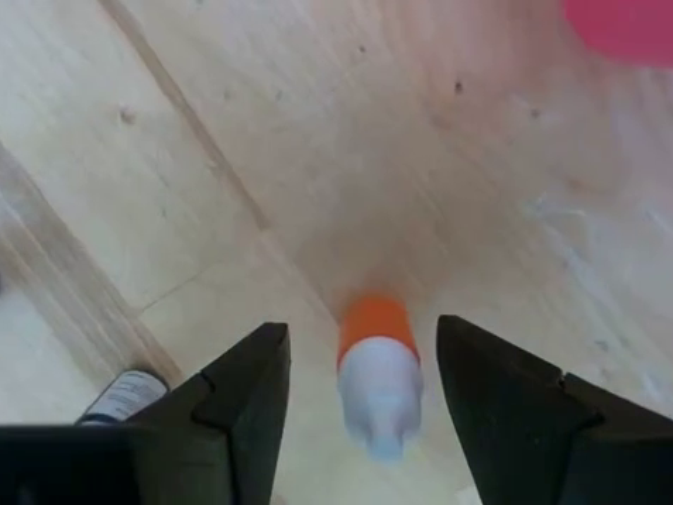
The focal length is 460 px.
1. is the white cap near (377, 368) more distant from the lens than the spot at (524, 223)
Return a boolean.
false
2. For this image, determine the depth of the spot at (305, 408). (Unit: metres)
0.131 meters
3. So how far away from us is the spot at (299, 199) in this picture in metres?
0.114 meters
